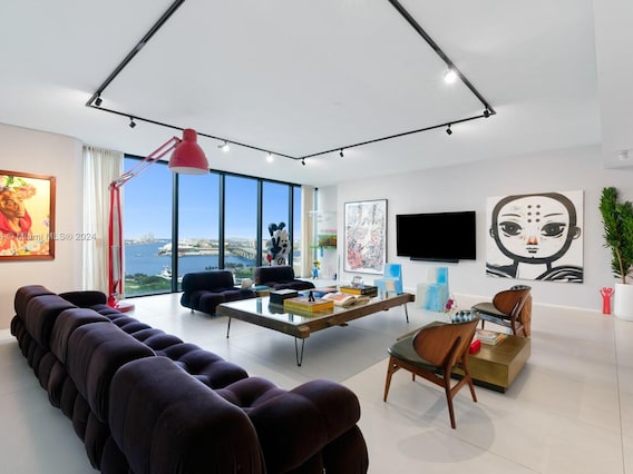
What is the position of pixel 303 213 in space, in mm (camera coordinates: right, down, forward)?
(-411, -748, 10040)

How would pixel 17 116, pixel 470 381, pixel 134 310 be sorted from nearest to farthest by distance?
pixel 470 381
pixel 17 116
pixel 134 310

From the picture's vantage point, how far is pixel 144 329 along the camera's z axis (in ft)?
9.66

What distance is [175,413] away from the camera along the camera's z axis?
1.02 meters

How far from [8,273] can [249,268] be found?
494cm

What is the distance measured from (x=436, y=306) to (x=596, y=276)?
2749 mm

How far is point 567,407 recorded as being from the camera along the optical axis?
253 centimetres

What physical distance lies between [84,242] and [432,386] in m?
5.97

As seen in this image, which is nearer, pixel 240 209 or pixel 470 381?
pixel 470 381

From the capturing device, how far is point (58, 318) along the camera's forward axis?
7.40 ft

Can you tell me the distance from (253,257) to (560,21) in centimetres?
754

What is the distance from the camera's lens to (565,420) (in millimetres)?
2364

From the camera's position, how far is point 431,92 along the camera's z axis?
11.7 feet

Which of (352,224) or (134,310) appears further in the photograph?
(352,224)

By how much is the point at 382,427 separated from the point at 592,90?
13.2 ft

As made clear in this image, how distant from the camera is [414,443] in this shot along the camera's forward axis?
2077mm

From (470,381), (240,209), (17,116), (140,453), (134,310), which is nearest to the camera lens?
(140,453)

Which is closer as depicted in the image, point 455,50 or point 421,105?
point 455,50

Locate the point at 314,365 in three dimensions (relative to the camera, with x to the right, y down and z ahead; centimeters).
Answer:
(-2, 131, 328)

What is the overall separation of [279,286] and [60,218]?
3668mm

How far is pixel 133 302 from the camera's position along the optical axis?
600 centimetres

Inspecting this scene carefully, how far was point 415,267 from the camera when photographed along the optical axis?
25.6ft

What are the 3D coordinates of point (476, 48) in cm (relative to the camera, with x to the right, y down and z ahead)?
(135, -160, 275)
